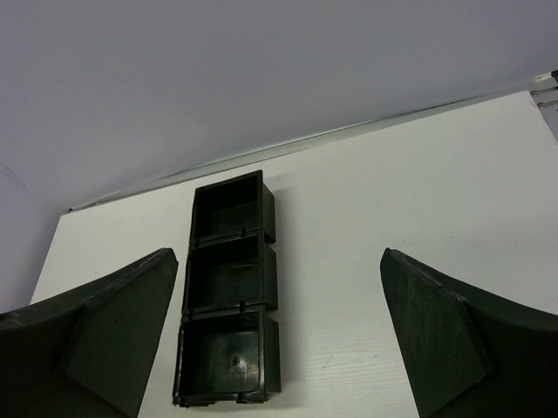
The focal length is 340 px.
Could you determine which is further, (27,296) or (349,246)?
(27,296)

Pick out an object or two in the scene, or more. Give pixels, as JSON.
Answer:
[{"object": "tray", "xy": [228, 300]}]

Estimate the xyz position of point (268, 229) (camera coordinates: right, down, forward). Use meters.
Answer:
(-0.013, 0.037, 0.587)

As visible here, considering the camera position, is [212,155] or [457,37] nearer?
[457,37]

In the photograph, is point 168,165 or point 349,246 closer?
point 349,246

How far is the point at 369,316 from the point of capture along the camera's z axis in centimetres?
49.6

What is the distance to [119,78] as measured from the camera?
1.975ft

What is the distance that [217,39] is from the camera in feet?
1.761

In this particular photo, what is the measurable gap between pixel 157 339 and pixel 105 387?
0.037 m

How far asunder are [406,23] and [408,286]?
0.520 m

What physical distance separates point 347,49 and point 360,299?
39.4 centimetres

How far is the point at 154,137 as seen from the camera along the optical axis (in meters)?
0.730

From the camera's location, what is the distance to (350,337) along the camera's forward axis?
1.612ft

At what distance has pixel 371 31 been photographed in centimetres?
52.3

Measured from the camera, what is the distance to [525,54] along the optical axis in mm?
549

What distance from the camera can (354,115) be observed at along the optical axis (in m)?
0.672

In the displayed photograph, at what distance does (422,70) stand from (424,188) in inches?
8.03

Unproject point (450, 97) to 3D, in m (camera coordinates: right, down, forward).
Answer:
(0.321, -0.202, 0.627)
